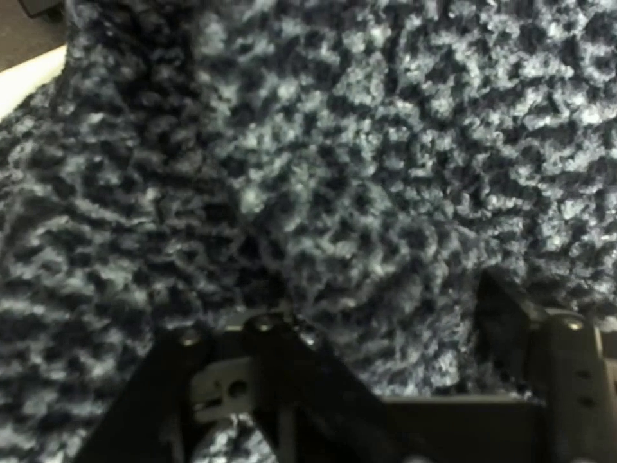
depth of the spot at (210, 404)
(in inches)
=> 4.5 in
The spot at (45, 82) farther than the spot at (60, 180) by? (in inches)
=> 2.8 in
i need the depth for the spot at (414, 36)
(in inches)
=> 5.3 in
